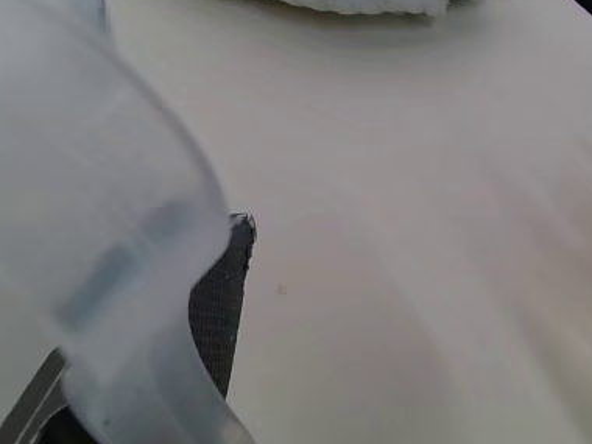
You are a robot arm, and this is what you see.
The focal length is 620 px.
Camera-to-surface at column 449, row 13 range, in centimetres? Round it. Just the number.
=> 27
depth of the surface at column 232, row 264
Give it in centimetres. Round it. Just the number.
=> 9
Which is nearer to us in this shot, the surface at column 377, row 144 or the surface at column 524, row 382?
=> surface at column 524, row 382
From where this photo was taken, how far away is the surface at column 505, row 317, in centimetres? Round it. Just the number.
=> 16
